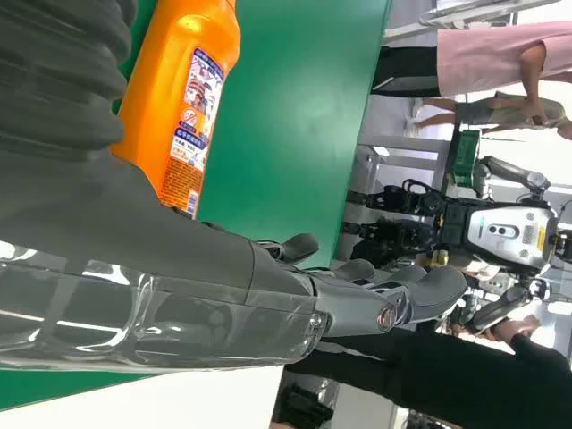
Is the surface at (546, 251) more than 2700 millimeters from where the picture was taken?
No.
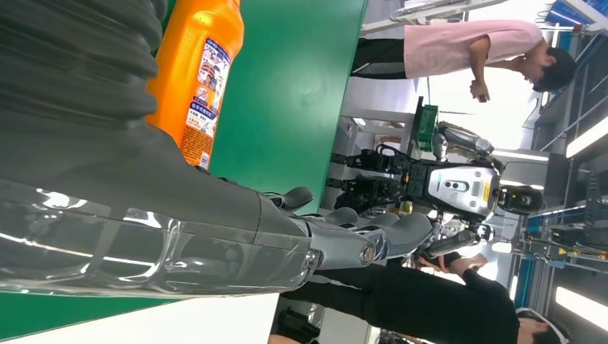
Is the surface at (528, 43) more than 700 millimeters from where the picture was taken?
Yes.
